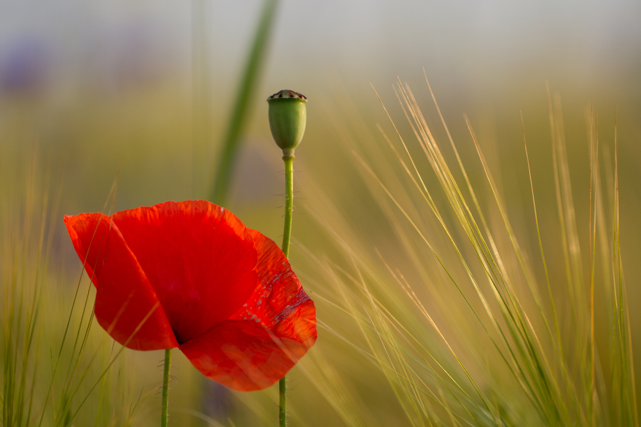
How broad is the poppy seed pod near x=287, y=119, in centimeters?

Close to 1.0 centimeters.

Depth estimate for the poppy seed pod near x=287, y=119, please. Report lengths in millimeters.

It's 140 millimeters away.

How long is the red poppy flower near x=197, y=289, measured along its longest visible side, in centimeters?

That's around 6.8 centimeters.

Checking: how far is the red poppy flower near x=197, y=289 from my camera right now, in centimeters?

Approximately 13.4 centimeters.

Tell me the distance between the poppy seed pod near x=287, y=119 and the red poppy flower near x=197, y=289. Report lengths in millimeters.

49 millimeters

